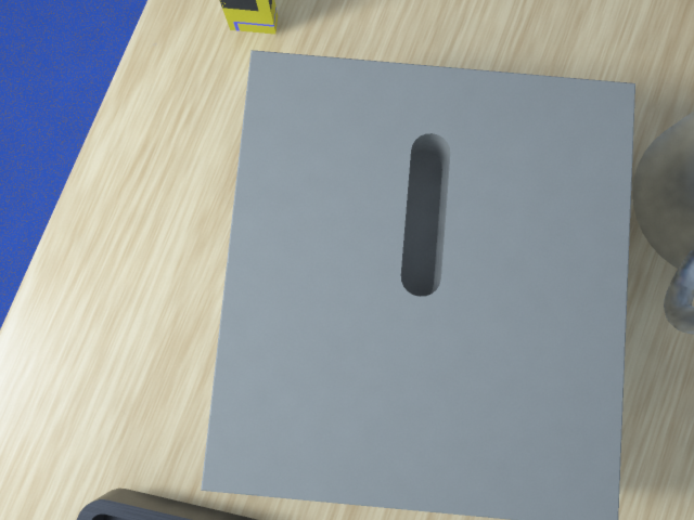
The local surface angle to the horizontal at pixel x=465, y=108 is 0 degrees.
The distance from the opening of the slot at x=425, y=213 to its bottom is 2.1 centimetres.
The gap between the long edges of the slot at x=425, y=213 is 1.4 centimetres.
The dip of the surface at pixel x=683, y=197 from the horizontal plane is 90 degrees.
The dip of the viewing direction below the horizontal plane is 83 degrees.
